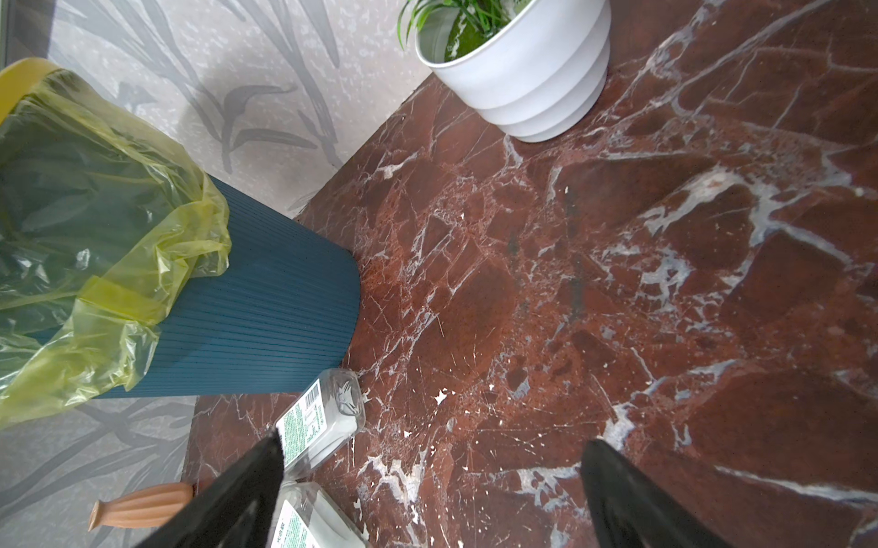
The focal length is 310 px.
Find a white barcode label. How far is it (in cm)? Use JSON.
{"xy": [303, 421], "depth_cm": 33.2}
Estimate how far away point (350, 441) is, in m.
0.33
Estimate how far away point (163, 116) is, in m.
0.46
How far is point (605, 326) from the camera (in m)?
0.20
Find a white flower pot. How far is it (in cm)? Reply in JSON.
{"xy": [532, 81], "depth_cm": 20.6}
